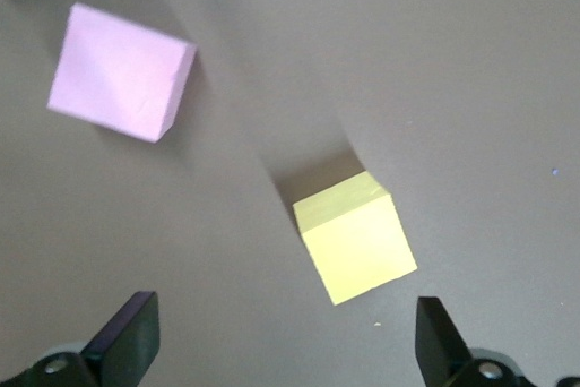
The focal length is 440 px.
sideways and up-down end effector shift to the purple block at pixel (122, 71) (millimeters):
left 99; up 100
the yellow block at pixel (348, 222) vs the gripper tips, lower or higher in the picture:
higher
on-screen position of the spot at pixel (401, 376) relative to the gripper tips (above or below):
below
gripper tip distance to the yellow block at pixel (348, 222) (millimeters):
126
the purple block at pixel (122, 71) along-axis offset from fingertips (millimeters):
91
